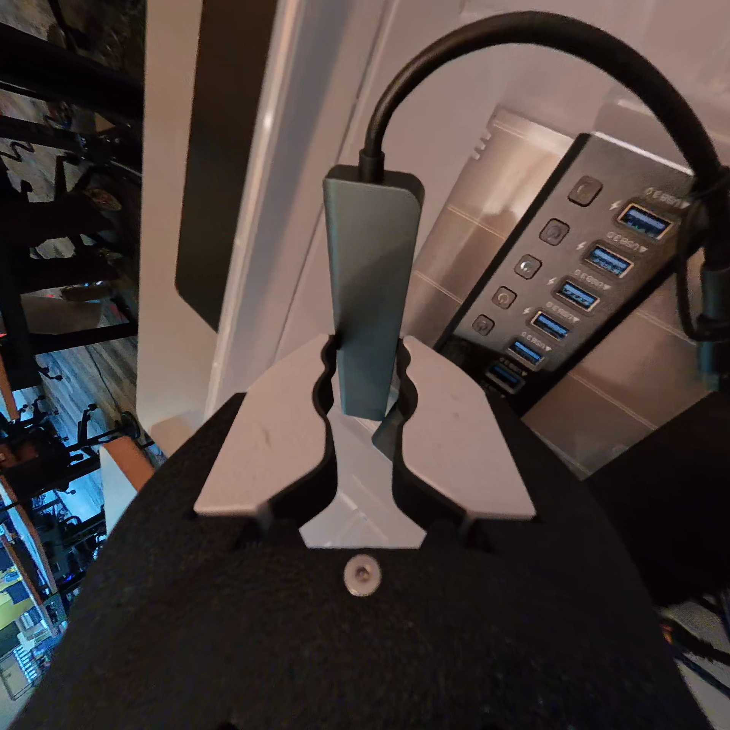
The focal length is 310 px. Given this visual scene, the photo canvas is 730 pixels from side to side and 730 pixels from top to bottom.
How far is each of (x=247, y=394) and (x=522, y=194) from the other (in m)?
0.139

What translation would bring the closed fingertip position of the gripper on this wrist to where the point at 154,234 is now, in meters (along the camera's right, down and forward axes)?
(-0.203, -0.116, 0.153)

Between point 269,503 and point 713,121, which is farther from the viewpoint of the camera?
point 713,121

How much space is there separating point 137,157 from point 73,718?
6.089 feet

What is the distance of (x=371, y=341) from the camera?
0.126 metres

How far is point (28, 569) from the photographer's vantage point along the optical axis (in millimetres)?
2678

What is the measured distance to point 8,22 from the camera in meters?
1.722

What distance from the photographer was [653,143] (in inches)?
4.25

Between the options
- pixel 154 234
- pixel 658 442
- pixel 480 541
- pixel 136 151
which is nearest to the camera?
pixel 480 541

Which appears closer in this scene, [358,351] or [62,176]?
[358,351]

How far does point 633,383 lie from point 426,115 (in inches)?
5.97

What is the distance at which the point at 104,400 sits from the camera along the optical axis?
9.132 ft

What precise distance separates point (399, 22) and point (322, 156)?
6.6cm

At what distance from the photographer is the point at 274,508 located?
0.208 ft

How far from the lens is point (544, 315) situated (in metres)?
0.119

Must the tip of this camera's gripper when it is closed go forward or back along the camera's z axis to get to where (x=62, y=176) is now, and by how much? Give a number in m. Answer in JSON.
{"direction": "forward", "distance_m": 1.504}

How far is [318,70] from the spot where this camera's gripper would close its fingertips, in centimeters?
15.2

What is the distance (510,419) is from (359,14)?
0.197m

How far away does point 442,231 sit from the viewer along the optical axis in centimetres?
15.4

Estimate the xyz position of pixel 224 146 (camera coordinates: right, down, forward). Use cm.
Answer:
(-9.9, -15.4, 21.6)

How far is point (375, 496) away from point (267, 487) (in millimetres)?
187

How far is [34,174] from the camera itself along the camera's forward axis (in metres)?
2.040

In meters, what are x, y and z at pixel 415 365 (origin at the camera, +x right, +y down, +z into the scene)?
(0.017, 0.000, 0.105)

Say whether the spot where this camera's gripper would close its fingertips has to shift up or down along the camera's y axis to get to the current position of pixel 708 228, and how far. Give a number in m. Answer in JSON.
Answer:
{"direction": "up", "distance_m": 0.028}

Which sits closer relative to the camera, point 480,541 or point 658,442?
point 480,541

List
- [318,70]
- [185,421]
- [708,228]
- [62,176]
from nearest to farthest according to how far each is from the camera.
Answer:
[708,228], [318,70], [185,421], [62,176]

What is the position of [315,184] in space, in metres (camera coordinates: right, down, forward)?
(-0.030, -0.109, 0.186)
